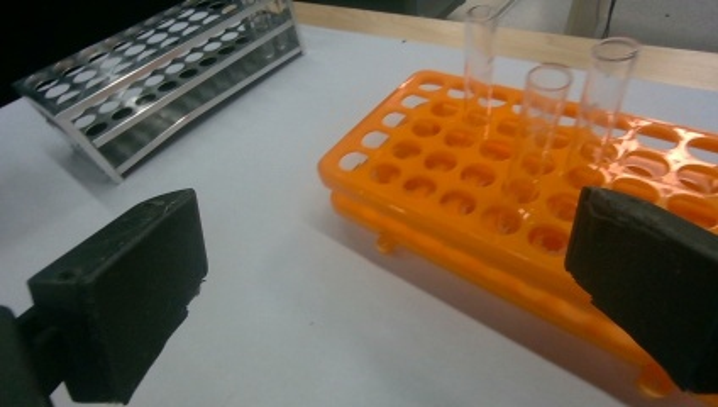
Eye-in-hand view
The depth of point (217, 329) is 21.2 centimetres.
Seen from the camera, of point (205, 105) and point (613, 380) the further one is point (205, 105).
The estimated depth of point (243, 119) from the camera is 35.4 centimetres.
The distance between the camera and point (517, 46) comes out to 40.4 centimetres.
A string stretched from point (243, 119) to point (583, 363) would measure 32.4 centimetres.
From the viewpoint of this photo, point (583, 363) is 17.1 centimetres away.
Point (395, 95) is at a depth of 25.4 centimetres.
